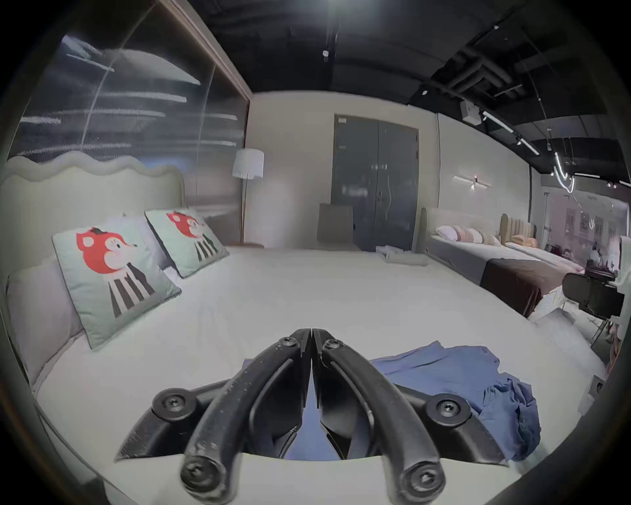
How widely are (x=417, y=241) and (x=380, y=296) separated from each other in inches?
106.56

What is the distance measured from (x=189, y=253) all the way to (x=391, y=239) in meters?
2.846

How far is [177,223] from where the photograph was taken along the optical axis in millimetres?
785

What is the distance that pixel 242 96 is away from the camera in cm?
202.6

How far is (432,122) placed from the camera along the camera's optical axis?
7.822ft

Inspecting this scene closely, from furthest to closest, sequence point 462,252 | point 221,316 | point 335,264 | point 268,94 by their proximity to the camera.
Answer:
point 268,94, point 462,252, point 335,264, point 221,316

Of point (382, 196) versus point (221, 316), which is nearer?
point (221, 316)

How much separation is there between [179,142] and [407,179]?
3060 mm

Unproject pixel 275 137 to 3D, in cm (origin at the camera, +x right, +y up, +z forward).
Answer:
(-61.1, 175.3, 246.8)

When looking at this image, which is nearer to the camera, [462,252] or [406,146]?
[462,252]

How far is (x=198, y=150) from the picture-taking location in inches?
55.84

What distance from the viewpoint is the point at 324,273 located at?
89.7 centimetres

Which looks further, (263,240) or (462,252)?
(263,240)

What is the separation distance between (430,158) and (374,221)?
154.5 cm

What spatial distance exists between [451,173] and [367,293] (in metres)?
3.297

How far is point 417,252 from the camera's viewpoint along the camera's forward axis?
2908 millimetres

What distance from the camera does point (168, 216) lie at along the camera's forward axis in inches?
29.70

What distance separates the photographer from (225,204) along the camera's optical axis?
2.165 m

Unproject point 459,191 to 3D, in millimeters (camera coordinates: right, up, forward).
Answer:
(2622, 1111, 2653)

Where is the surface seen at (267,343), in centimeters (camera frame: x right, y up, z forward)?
(-11.9, -22.3, 41.4)

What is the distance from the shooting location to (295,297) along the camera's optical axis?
65.5 cm

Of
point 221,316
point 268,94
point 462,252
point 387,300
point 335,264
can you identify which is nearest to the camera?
point 221,316

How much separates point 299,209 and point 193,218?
1.932 metres
